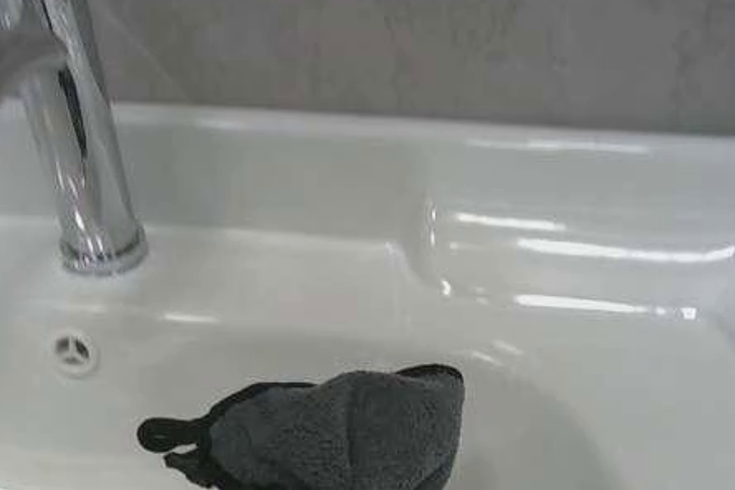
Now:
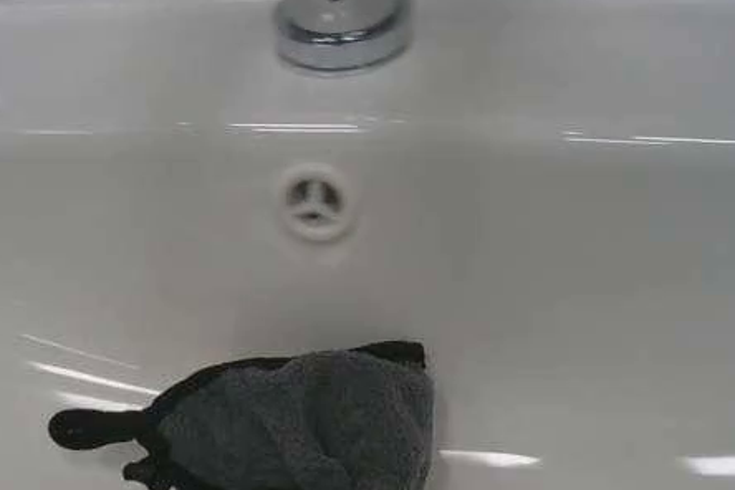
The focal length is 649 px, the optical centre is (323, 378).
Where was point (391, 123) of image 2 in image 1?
[121, 307]
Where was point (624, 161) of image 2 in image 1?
[249, 334]
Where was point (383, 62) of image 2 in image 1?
[124, 270]
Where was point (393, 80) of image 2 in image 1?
[127, 281]
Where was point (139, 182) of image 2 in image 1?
out of view
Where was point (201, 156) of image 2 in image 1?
[4, 321]
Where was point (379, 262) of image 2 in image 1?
[118, 389]
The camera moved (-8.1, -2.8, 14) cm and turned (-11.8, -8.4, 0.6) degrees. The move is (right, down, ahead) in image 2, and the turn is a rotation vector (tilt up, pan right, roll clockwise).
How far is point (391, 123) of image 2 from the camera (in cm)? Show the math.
Match in image 1: (121, 307)
Lens distortion: small
Without the rotation = (121, 307) rotated by (11.8, 8.4, -0.6) degrees = (214, 173)
Shift in x = 214 - 391 = -177 px
Pixels from centre = 214 - 323 = -109 px
Depth = (focal length * move right - pixels from centre * move ahead) / shift = (649 * (-8.1) - (-109) * 14) / (-177) = (-5256.9 - (-1526)) / (-177) = -3730.9 / (-177) = 21.1 cm
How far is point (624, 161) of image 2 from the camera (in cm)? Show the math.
Match in image 1: (249, 334)
Lens distortion: small
Without the rotation = (249, 334) rotated by (11.8, 8.4, -0.6) degrees = (343, 197)
Shift in x = 343 - 624 = -281 px
Pixels from centre = 343 - 323 = 20 px
Depth = (focal length * move right - pixels from centre * move ahead) / shift = (649 * (-8.1) - 20 * 14) / (-281) = (-5256.9 - 280) / (-281) = -5536.9 / (-281) = 19.7 cm
